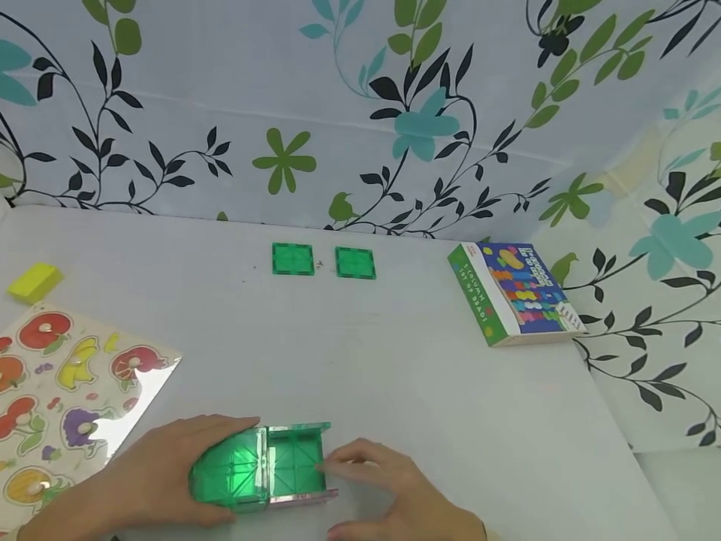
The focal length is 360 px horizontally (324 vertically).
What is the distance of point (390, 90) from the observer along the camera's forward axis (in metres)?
0.509

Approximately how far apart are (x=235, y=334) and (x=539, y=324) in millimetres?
510

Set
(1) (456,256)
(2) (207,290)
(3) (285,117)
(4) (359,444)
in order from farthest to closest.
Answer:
(1) (456,256)
(2) (207,290)
(3) (285,117)
(4) (359,444)

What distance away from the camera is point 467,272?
71.9 centimetres

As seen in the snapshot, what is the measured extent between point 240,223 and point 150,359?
315 millimetres

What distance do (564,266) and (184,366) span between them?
737 millimetres

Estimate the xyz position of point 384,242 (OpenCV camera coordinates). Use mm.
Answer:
(47, -65, 755)

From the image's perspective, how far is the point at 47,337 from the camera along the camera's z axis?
17.63 inches

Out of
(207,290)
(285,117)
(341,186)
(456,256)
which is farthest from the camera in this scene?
(456,256)

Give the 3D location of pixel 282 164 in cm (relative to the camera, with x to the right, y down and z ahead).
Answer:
(-12.6, -18.9, 57.2)

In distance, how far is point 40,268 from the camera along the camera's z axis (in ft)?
1.555

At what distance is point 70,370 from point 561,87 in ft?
2.600

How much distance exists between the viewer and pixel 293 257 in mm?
647

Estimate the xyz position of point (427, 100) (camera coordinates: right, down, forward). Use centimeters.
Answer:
(9.4, -27.2, 53.2)

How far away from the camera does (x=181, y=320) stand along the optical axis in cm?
52.3

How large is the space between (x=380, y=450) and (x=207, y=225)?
50.7cm

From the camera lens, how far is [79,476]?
37.5cm

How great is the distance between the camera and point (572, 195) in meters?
0.751

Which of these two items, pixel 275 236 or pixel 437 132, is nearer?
pixel 437 132

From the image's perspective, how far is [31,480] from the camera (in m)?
0.359

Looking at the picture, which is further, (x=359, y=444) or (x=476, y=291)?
(x=476, y=291)

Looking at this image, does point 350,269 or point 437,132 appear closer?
point 437,132

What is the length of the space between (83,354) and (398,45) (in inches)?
23.65
